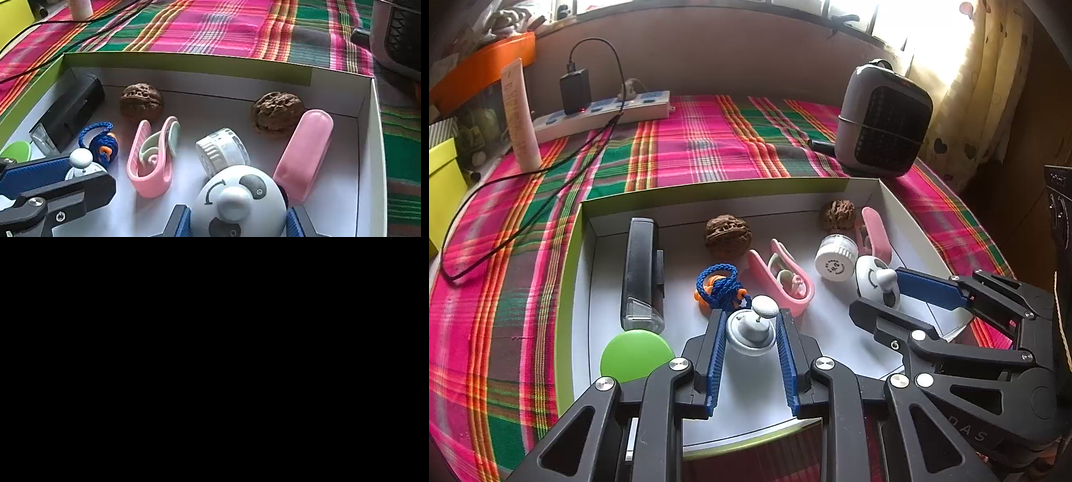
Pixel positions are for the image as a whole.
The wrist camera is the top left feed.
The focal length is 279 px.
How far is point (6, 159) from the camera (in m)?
0.115
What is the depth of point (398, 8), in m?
0.161
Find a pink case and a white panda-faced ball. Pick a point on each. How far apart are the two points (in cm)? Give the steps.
Pink case: pixel (306, 152), depth ≈ 13.2 cm
White panda-faced ball: pixel (238, 215), depth ≈ 10.8 cm
Offset in the image plane ≈ 4.1 cm
Depth offset = 13.2 - 10.8 = 2.4 cm
Total distance = √(offset in the image plane² + depth offset²) = √(4.1² + 2.4²) = 4.8 cm
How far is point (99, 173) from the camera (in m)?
0.126
